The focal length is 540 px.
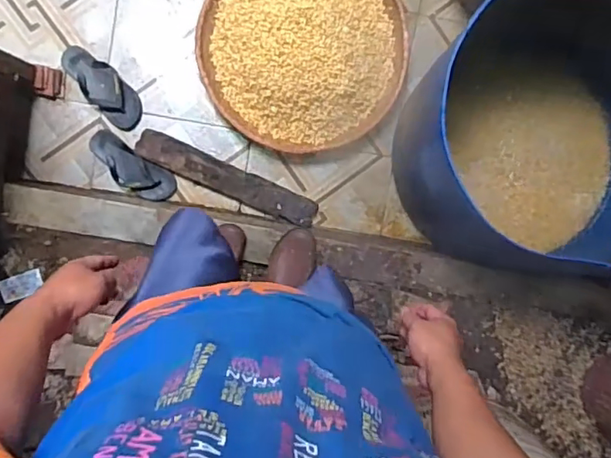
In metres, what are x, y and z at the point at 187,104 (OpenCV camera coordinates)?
(-0.318, -0.337, 1.453)

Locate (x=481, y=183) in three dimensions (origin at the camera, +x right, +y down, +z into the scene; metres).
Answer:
(0.463, -0.119, 1.418)

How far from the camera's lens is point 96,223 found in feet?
4.345

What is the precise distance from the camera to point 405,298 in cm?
136.6

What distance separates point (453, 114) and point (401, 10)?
12.06 inches

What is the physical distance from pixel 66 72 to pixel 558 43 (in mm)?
1248

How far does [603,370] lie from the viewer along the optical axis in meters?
1.364

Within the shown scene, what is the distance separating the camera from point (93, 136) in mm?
1428

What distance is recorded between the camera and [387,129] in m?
1.470

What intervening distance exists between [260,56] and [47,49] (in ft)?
1.852

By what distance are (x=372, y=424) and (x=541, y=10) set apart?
126.8 cm

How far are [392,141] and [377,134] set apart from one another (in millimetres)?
57

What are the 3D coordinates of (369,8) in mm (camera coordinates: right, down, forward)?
(167, -578, 1410)

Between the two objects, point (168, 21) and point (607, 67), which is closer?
point (607, 67)

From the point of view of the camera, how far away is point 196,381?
355 mm

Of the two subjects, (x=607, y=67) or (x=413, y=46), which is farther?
(x=413, y=46)

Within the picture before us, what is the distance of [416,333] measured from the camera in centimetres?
68.3

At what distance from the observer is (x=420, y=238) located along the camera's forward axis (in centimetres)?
149.8

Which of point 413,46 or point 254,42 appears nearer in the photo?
point 254,42

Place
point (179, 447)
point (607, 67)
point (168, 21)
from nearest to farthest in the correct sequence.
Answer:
point (179, 447)
point (607, 67)
point (168, 21)

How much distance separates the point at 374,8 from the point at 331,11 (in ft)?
0.505

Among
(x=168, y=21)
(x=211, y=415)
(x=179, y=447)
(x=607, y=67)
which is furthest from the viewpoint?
(x=168, y=21)

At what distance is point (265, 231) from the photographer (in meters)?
1.367
